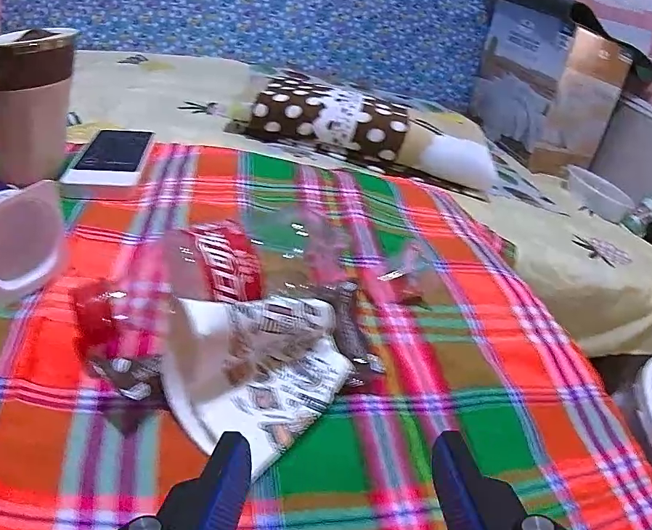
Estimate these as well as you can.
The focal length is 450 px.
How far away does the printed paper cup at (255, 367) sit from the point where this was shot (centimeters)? 21.0
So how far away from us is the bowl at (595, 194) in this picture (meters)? 1.073
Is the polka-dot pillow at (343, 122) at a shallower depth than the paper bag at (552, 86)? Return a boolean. true
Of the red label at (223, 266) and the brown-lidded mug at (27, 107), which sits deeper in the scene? brown-lidded mug
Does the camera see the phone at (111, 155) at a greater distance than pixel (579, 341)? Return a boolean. false
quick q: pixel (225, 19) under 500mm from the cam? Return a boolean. false
